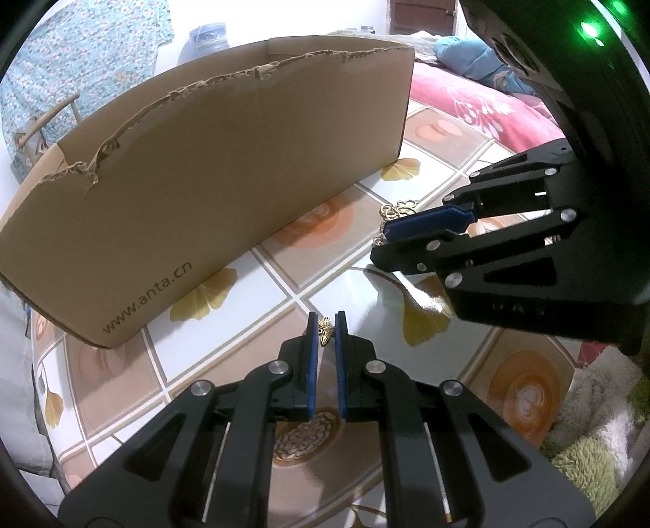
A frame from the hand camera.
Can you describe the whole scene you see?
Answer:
A cardboard box stands on a table surface with a tile-like pattern of leaves and cups, and black gripper fingers reach in near small gold-coloured items. Behind the table there is pink floral fabric, a blue patterned cloth and part of a wooden chair.
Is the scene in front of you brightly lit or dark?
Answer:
Brightly lit.
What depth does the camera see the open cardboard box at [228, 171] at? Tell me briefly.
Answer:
The camera is separated from the open cardboard box at [228, 171] by 11.1 centimeters.
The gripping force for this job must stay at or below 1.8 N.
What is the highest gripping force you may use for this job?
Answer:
The highest gripping force I may use is 1.8 N.
